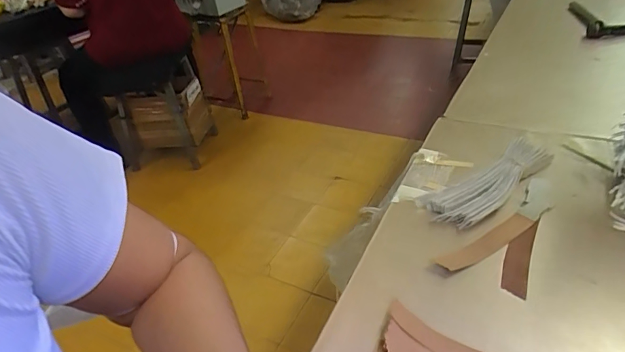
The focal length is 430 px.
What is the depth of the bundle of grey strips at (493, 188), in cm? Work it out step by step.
Endpoints: (433, 219), (547, 151)
Real size ≈ 17.5 cm
Apparent size = √((547 - 433)² + (219 - 151)²) = 133 px
Distance = focal length × real size / apparent size = 430 × 17.5 / 133 = 56.6 cm
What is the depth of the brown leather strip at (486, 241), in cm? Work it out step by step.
Endpoints: (444, 267), (530, 219)
Real size ≈ 11.1 cm
Apparent size = √((530 - 444)² + (267 - 219)²) = 98 px
Distance = focal length × real size / apparent size = 430 × 11.1 / 98 = 48.7 cm
